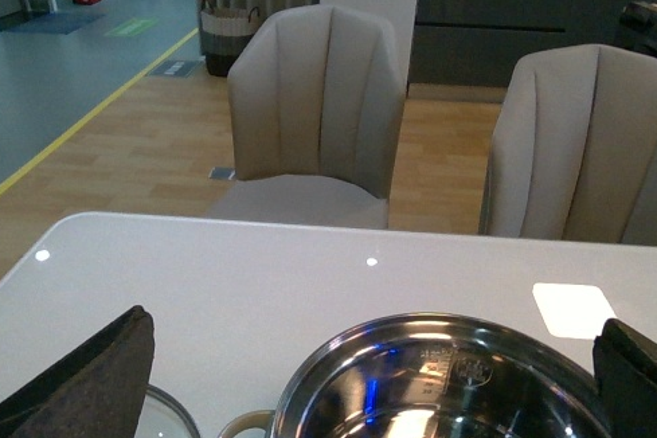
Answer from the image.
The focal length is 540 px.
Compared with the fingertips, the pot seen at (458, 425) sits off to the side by 4 inches right.
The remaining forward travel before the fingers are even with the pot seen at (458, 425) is 8 inches.
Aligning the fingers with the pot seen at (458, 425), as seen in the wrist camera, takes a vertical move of 11 inches down.
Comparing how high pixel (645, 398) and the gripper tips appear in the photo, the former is lower.
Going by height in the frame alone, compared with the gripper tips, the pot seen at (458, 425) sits lower.
